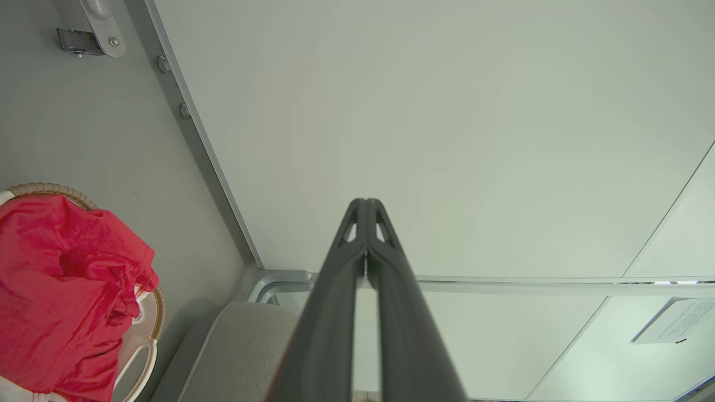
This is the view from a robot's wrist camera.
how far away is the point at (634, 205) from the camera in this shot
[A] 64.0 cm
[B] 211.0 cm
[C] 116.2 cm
[A] 64.0 cm

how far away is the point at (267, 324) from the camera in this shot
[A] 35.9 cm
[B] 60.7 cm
[B] 60.7 cm

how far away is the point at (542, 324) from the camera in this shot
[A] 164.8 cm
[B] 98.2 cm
[B] 98.2 cm

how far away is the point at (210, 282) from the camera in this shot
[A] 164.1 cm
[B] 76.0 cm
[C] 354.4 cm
[B] 76.0 cm

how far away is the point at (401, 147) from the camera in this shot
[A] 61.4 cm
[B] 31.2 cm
[A] 61.4 cm

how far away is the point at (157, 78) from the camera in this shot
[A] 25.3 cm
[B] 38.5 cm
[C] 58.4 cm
[C] 58.4 cm

